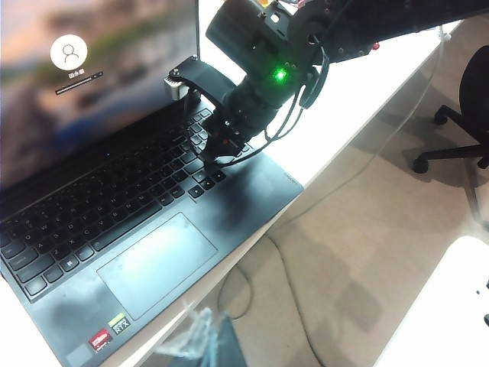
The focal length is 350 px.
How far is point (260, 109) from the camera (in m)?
0.396
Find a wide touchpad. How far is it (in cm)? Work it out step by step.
Location: (151, 267)
Endpoints: (139, 240), (176, 286)
Size in the image = sqrt((176 - 139)**2 + (286 - 240)**2) = 59 px
True size ~ 7.4 cm
Depth = focal length * true size / size in the image = 350 * 7.4 / 59 = 43.9 cm
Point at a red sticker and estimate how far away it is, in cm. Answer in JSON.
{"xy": [102, 338], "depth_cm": 36.2}
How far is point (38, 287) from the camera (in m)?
0.382
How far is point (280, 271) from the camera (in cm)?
123.1
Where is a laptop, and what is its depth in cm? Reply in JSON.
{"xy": [116, 219], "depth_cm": 44.0}
